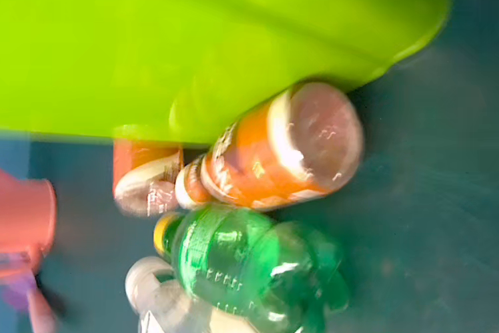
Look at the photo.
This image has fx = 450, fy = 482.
[request] need width of the green bottle
A rough figure will do.
[reply] Probably around 54 millimeters.
[request] How far back from the lens is the green bottle? A rough figure will do.
[reply] Around 242 millimeters.
